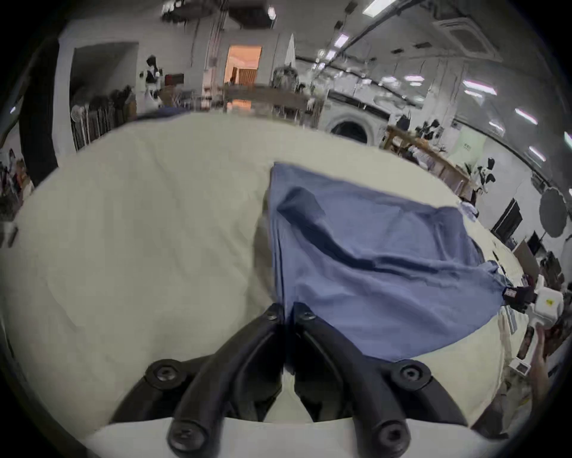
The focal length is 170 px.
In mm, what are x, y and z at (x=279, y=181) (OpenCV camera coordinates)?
(-11, -76, 263)

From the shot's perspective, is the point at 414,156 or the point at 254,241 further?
the point at 414,156

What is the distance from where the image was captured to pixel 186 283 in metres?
0.13

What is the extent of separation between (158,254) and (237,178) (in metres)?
0.17

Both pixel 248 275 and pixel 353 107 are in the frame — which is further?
pixel 353 107

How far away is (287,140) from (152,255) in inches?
19.53

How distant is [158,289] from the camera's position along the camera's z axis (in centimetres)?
12.1

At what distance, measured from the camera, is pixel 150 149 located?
0.29m

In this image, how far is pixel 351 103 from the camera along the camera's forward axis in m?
1.04

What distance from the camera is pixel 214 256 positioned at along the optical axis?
160mm

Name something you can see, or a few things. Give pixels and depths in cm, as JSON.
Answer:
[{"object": "cloth", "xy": [371, 263], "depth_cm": 18.2}]

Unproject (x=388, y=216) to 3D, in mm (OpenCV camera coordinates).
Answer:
(164, -20, 241)

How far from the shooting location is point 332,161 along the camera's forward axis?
43.7 cm

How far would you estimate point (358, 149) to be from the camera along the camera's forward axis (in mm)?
666

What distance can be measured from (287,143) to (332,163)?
0.497 feet

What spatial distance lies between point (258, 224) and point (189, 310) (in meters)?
0.12

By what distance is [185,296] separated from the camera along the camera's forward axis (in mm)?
125

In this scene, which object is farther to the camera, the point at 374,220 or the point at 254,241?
the point at 374,220
